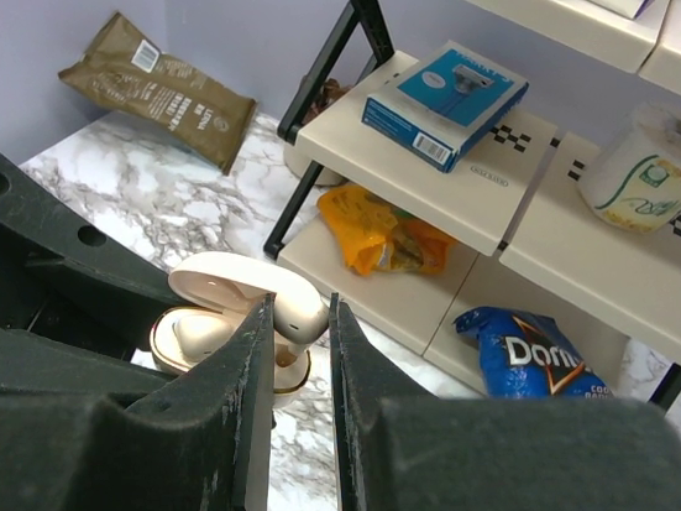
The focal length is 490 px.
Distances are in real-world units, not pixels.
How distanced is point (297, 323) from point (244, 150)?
709 mm

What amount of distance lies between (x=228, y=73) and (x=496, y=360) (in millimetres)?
673

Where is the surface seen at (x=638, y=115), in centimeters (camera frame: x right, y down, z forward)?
(28.6, -13.4, 47.1)

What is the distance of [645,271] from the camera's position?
47.6 centimetres

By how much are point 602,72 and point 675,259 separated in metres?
0.238

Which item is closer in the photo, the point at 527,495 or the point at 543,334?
the point at 527,495

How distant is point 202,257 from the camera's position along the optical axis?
157mm

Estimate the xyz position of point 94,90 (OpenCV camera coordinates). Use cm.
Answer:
(-36.1, -24.1, 69.1)

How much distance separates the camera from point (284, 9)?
73.5cm

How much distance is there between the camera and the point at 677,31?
0.322 m

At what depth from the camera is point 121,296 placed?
168 mm

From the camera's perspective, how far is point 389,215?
2.052 ft

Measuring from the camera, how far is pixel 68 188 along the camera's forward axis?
687 mm

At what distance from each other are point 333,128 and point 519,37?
0.279 m

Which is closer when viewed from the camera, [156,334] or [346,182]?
[156,334]

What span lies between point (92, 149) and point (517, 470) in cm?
83.9

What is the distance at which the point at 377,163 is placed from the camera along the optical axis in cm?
49.2

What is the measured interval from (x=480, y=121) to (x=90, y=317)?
1.468ft

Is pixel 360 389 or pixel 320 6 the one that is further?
pixel 320 6

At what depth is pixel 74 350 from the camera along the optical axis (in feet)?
0.486

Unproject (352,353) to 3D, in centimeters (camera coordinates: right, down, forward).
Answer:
(0.2, 2.0, 10.1)

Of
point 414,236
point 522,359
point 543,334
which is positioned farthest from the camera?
point 414,236

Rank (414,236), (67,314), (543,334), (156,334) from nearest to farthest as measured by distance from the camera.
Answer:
(156,334) < (67,314) < (543,334) < (414,236)
